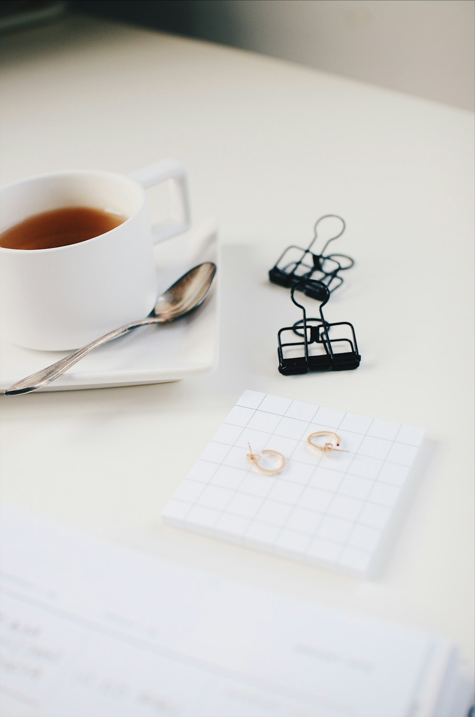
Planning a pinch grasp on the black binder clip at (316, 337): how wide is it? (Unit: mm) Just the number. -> 30
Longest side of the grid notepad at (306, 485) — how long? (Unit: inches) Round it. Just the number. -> 3
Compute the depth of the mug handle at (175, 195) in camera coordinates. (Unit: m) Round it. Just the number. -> 0.45
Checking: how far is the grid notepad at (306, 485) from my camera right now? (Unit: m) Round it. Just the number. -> 0.35
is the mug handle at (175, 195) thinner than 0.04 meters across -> yes
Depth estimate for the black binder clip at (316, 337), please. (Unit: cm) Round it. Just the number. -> 41
